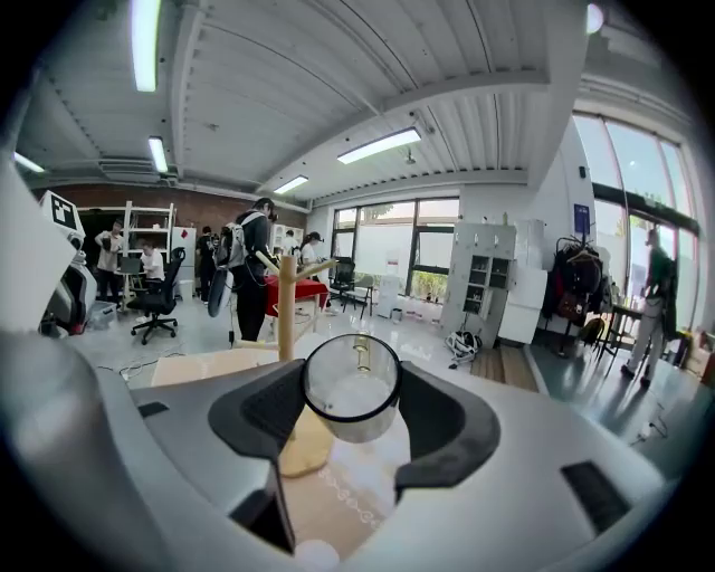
Operator: Tell me if point (480,259) is farther away than point (398,255). Reply YES or NO.
Robot: NO
Operator: How far does point (352,164) lie from the point of view of this shot in feet? Roughly is fine.
Robot: Maybe 9 feet.
Operator: From the camera, how far is point (495,249) in feet? Roughly is fine.
Robot: Estimated at 7 feet.
